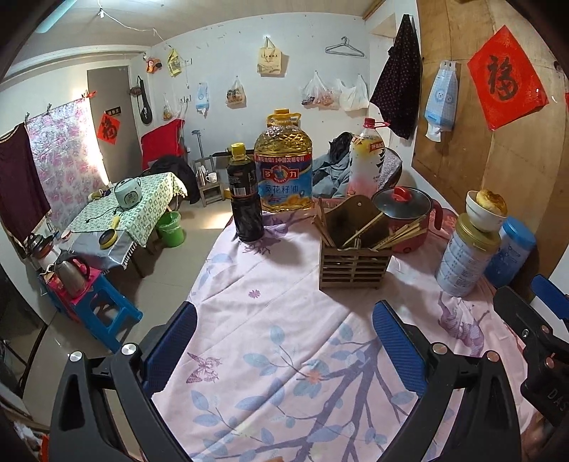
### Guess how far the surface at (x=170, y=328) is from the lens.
8.6 centimetres

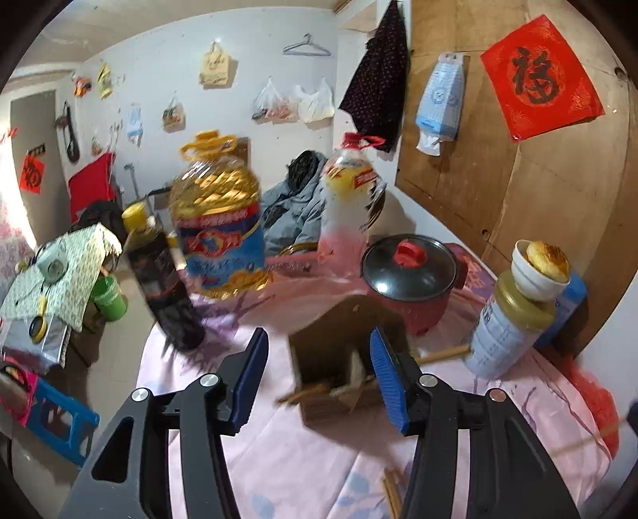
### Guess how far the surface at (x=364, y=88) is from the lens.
88.2 centimetres

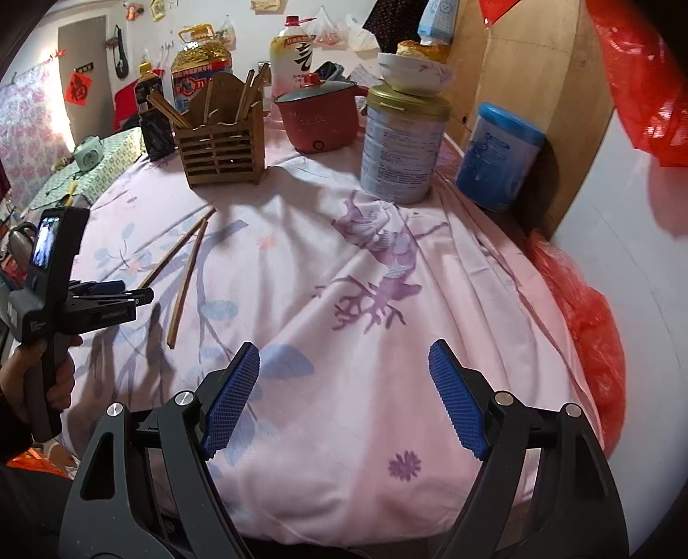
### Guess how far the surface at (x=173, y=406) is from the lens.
6.8 centimetres

